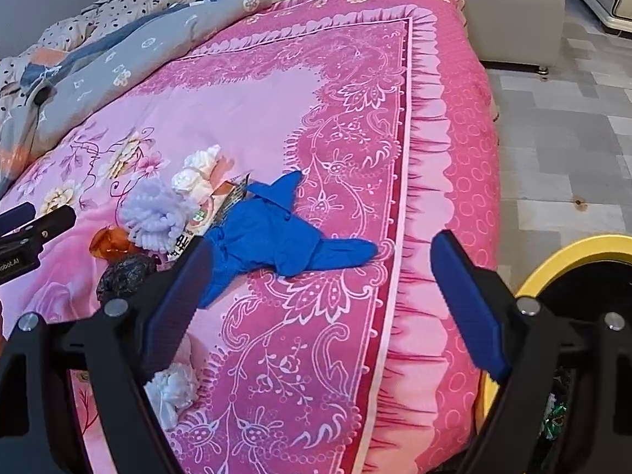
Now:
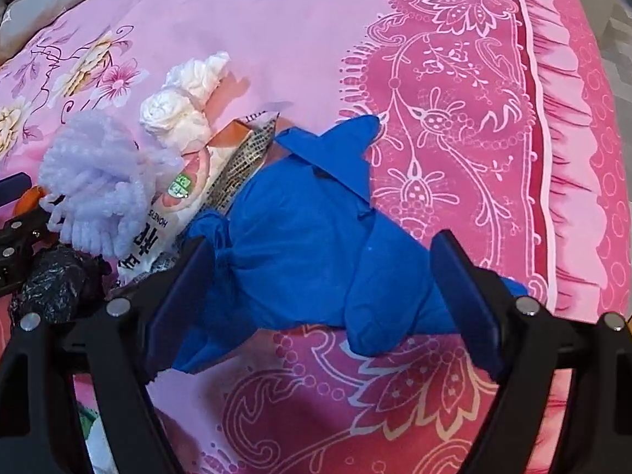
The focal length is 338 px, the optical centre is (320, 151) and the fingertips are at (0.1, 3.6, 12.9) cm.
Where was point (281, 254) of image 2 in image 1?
[245, 234]
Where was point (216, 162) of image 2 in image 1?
[217, 202]
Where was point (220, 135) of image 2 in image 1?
[218, 190]
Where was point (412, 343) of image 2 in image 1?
[312, 274]
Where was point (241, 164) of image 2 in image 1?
[230, 204]
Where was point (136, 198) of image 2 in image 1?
[178, 220]
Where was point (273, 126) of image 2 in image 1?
[245, 182]
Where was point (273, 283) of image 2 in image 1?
[242, 247]
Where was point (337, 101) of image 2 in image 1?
[281, 165]
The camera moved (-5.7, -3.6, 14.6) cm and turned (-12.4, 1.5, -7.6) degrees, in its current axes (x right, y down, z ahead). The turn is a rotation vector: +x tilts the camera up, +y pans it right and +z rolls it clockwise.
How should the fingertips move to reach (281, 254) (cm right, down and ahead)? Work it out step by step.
Same point in image 1: (245, 234)
Lens distortion: small
Without the rotation = (245, 234) rotated by (12.4, -1.5, 7.6) degrees = (232, 149)
Disparity in y = 149 - 254 = -105 px
Pixels from centre = 149 - 151 = -2 px
Depth = (focal length × move down - pixels from centre × move ahead) / disparity = (338 × (-3.6) - (-2) × 14.6) / (-105) = (-1216.8 - (-29.2)) / (-105) = -1187.6 / (-105) = 11.3 cm
Right of the camera ≈ -1.4 cm
Down from the camera ≈ 3.6 cm
Offset = (right, down, depth) - fingertips = (-1.4, 3.6, 11.3) - (0.1, 3.6, 12.9) = (-1.5, 0.0, -1.6) cm
Is that point where the fingertips would close? yes
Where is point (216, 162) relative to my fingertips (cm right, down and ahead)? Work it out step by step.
Same point in image 1: (217, 202)
Lens distortion: too large to triangulate
Estimated depth ≈ 15.7 cm
Right of the camera ≈ -5.0 cm
Down from the camera ≈ 0.5 cm
Offset = (right, down, depth) - fingertips = (-5.0, 0.5, 15.7) - (0.1, 3.6, 12.9) = (-5.1, -3.1, 2.8) cm
Is that point where the fingertips would close? no
